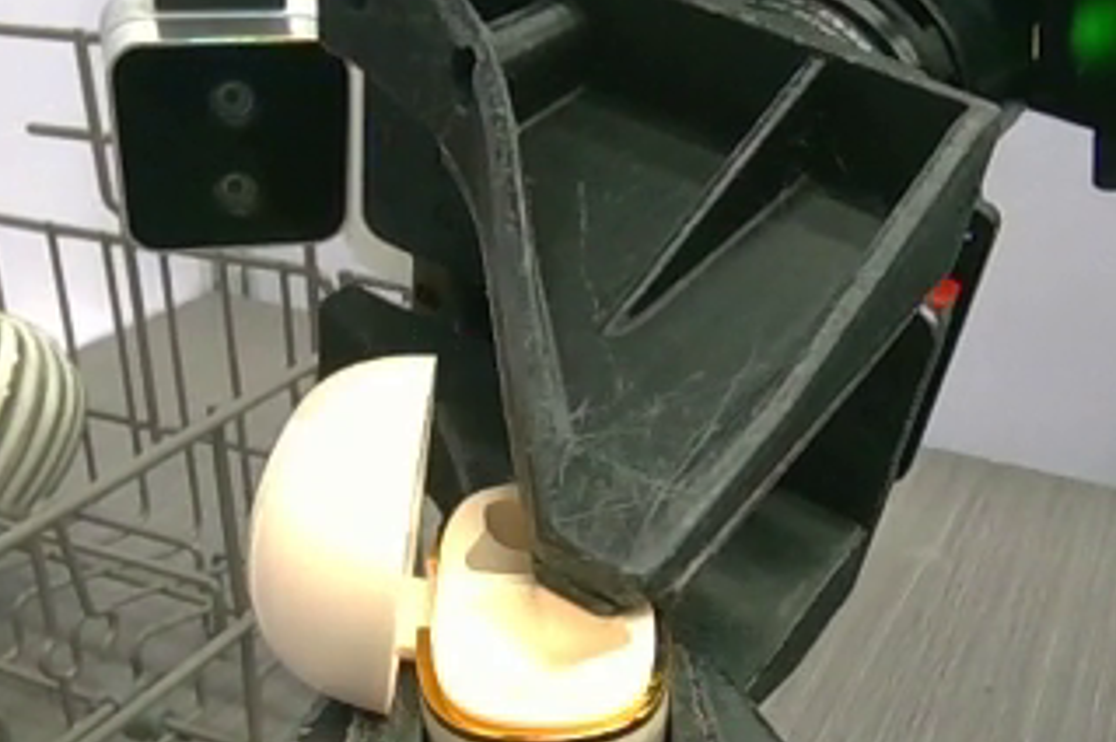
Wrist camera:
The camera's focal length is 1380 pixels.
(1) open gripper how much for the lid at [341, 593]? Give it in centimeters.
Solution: 1.4 cm.
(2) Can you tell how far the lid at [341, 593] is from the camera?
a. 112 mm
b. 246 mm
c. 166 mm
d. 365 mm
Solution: a
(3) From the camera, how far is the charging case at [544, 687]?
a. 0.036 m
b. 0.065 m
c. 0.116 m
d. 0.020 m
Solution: c
